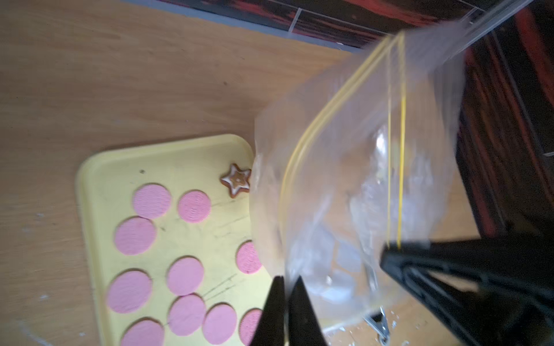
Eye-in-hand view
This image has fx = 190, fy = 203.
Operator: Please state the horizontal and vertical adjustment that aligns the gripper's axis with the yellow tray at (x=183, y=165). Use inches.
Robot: Left 5.9 in; down 1.2 in.
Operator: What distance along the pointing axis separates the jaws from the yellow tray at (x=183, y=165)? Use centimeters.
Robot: Approximately 20.2 cm.
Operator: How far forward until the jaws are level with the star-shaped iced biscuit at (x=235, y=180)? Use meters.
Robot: Approximately 0.205 m.
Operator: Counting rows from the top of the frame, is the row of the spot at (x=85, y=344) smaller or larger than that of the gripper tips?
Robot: Larger.
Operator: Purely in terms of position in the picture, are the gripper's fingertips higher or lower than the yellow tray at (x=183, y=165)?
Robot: Lower.
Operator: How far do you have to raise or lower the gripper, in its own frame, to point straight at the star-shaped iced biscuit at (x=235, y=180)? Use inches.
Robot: Down 2.2 in.
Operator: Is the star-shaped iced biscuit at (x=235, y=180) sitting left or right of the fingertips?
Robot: Left.
